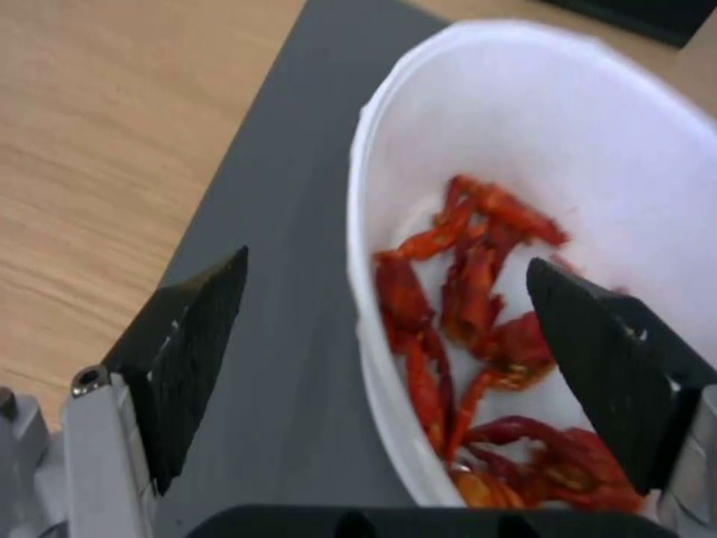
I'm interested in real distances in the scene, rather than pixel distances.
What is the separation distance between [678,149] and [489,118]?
10.7 centimetres

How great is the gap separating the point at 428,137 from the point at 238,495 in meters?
0.189

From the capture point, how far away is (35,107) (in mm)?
249

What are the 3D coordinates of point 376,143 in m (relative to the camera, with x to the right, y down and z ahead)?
(0.010, -0.046, 0.177)

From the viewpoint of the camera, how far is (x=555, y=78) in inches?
8.77

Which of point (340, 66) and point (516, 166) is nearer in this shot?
point (516, 166)

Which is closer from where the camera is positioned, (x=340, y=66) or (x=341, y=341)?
(x=341, y=341)

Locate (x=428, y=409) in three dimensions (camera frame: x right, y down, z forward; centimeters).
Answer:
(3.9, 5.6, 19.2)

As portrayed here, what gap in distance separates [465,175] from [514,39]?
71 millimetres

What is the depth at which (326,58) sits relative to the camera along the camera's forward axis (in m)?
0.319

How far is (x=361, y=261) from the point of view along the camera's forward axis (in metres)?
0.139

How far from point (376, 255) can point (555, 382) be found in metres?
0.133

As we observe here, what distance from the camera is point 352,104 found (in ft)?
0.992

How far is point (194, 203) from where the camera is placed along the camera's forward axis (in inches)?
9.48

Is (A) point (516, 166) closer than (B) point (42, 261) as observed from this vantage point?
No

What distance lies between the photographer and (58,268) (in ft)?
0.688

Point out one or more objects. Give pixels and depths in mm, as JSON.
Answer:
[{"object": "red scraps", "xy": [478, 329], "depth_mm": 213}]

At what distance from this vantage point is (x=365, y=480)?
0.640ft
